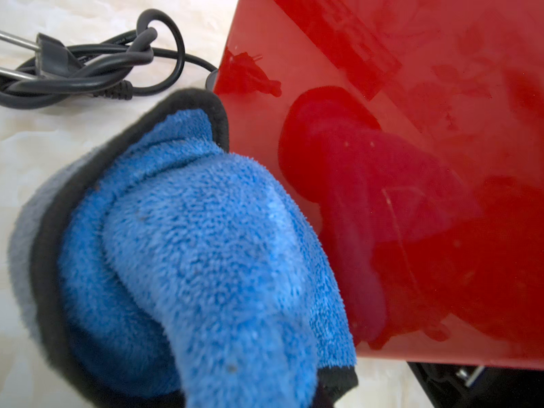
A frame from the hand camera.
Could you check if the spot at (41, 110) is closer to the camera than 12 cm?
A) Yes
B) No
B)
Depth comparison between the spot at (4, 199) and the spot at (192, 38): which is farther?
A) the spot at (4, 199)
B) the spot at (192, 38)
B)
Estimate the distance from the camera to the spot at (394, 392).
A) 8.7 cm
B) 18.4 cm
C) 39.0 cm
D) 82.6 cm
B)
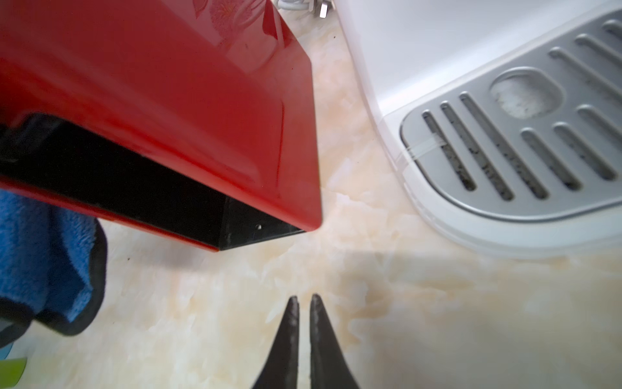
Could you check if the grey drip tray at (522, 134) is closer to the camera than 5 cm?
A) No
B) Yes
A)
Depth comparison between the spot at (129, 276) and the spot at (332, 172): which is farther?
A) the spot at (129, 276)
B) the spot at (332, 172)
A)
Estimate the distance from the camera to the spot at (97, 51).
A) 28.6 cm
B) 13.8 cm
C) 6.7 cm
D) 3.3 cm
C)
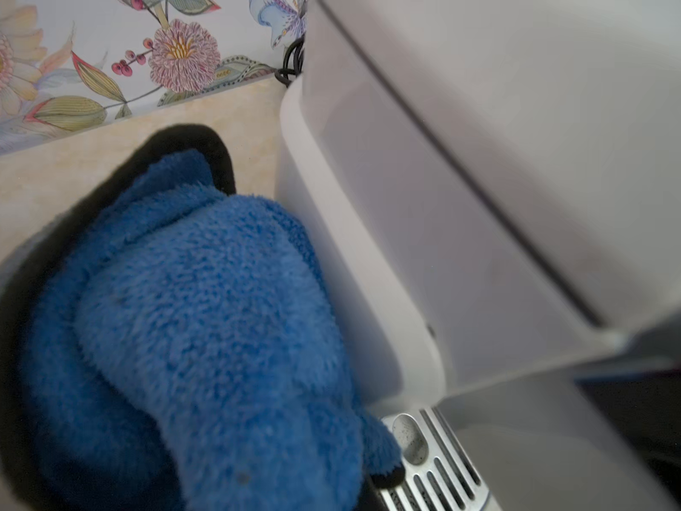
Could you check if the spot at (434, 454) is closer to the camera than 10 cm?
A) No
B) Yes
A)
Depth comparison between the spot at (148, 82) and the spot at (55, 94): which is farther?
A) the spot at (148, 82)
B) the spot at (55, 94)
A)
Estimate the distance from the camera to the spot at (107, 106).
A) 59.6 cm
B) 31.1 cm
B)
